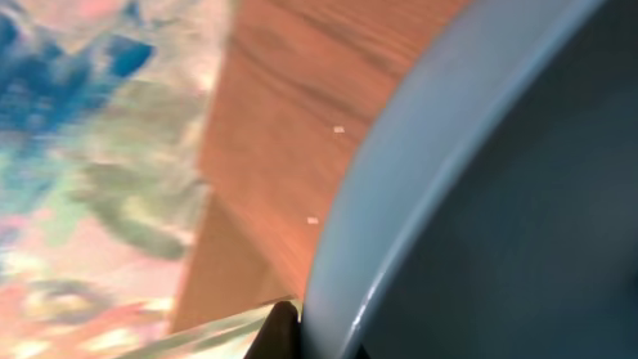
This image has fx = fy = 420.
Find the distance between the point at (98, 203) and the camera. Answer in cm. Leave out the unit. 57.1
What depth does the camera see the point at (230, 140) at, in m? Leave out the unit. 0.533
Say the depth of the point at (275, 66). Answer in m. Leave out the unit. 0.459
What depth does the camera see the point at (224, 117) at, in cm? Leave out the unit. 54.4
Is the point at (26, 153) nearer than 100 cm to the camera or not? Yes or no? Yes.
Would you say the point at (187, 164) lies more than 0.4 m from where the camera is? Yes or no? Yes.
